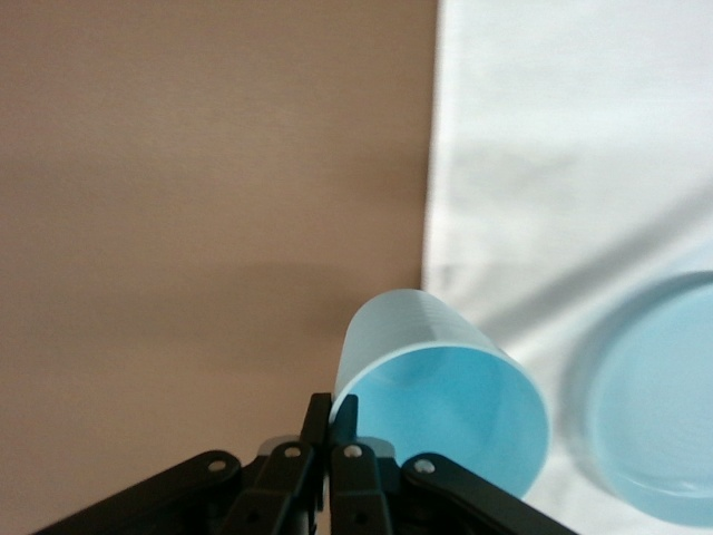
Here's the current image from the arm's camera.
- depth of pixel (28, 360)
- 30.1 cm.
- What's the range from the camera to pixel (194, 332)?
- 29.2 cm.
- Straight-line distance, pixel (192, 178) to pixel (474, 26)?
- 18.7 cm.
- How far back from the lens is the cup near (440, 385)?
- 22.7 cm.
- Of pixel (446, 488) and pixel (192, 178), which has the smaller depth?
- Pixel (446, 488).
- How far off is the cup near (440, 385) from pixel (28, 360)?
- 28.6 cm.
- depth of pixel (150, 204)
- 27.0 cm.
